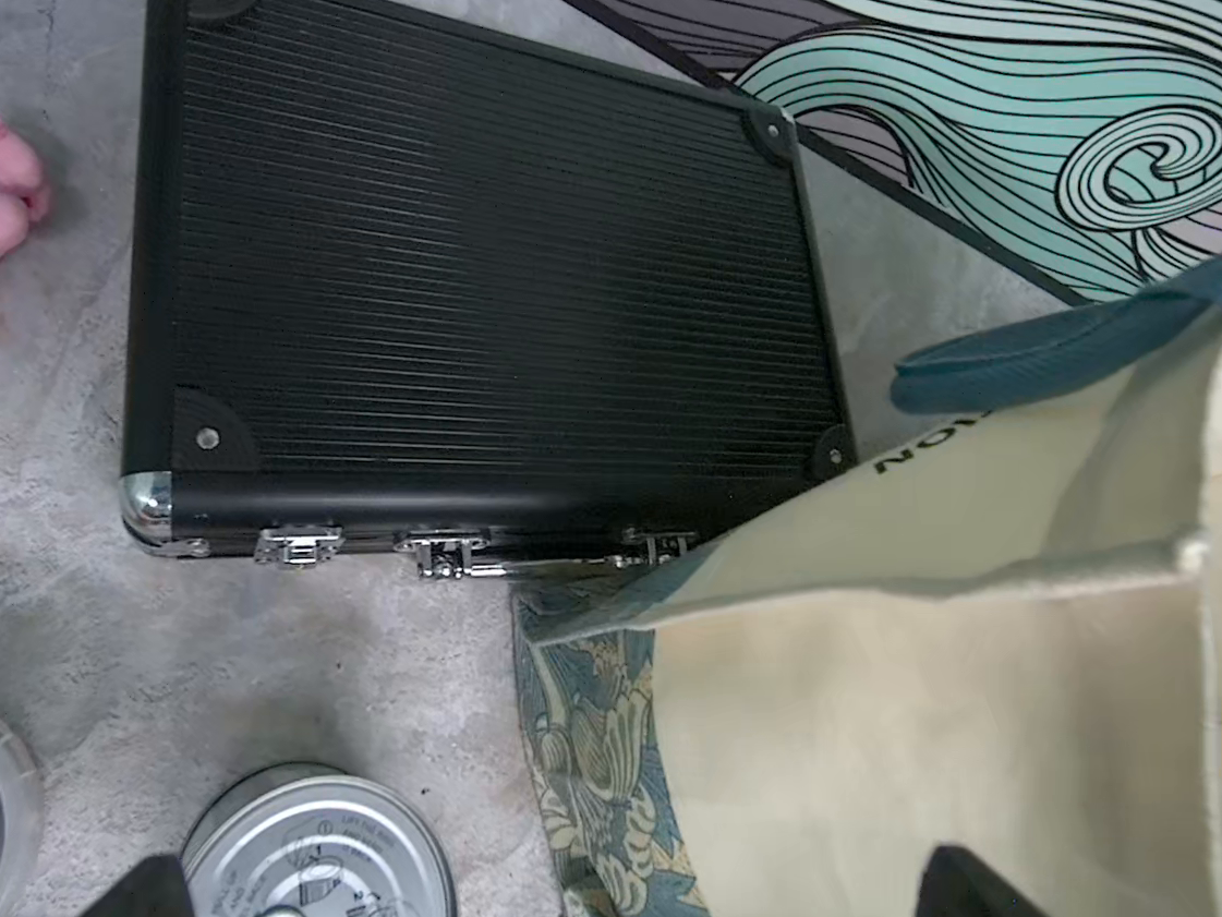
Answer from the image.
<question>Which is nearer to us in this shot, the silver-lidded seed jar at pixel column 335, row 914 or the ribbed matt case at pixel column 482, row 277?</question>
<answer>the silver-lidded seed jar</answer>
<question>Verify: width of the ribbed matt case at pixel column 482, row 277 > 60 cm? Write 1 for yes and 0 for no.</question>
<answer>0</answer>
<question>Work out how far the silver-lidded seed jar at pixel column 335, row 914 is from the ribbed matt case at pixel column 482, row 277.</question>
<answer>My estimate is 19.7 cm.</answer>
